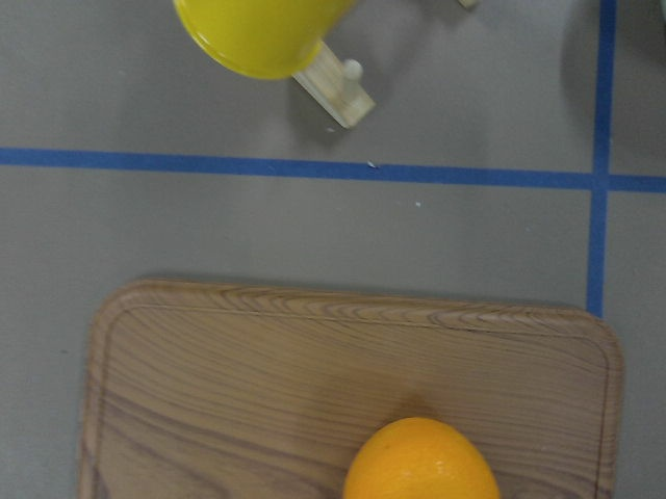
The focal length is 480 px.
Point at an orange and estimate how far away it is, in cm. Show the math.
Location: (417, 457)
Endpoints: (355, 458), (483, 458)
Size in pixels = 483 - 355 = 128 px
Real size ≈ 6.2 cm
Depth = focal length · real size / size in pixels = 480 · 6.2 / 128 = 23.2 cm
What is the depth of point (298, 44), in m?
0.206
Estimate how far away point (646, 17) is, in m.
0.285
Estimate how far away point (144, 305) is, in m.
0.265
